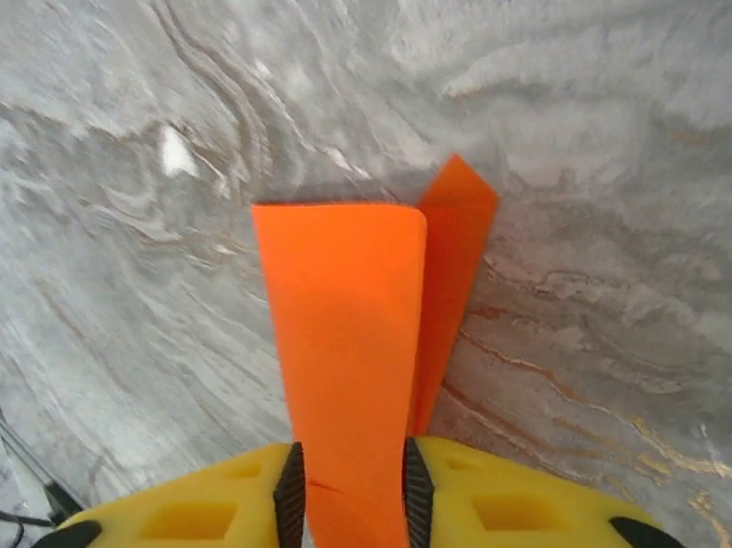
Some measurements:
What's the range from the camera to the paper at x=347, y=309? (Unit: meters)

0.140 m

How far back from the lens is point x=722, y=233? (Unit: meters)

0.082 m

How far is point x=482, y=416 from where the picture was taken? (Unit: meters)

0.126 m

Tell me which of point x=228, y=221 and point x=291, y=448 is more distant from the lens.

point x=228, y=221

